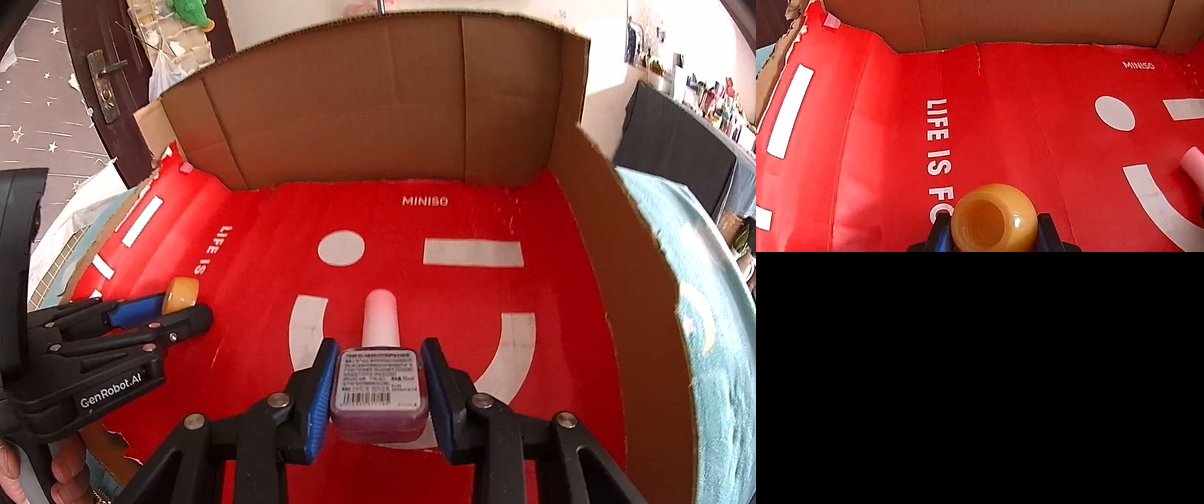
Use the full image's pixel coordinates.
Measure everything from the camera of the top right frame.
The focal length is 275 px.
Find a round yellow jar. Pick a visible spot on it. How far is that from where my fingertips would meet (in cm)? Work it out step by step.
Where the fingertips would meet: at (991, 224), depth ≈ 13.1 cm
Round yellow jar: at (994, 231), depth ≈ 10.0 cm
Forward = object depth − fingertip depth = 10.0 − 13.1 = -3.1 cm
Right of the fingertips ≈ 0.1 cm
Down from the fingertips ≈ -0.5 cm
Total distance = √(forward² + right² + down²) = √((-3.1)² + 0.1² + (-0.5)²) = 3.1 cm
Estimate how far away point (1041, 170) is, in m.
0.15
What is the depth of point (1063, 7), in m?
0.18
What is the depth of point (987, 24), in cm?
19.0
